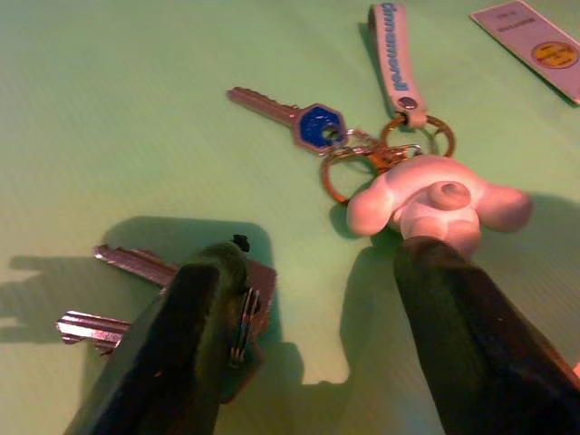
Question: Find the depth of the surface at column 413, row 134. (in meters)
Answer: about 0.156 m

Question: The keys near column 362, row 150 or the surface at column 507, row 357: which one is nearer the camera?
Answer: the surface at column 507, row 357

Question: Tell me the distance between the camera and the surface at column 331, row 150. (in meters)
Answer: about 0.144 m

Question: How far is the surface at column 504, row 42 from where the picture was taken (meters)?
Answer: about 0.206 m

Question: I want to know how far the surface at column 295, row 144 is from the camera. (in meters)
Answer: about 0.144 m

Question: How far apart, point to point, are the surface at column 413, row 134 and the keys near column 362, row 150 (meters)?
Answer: about 0.028 m

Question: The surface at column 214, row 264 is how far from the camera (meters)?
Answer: about 0.089 m

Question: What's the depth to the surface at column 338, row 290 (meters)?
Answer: about 0.119 m

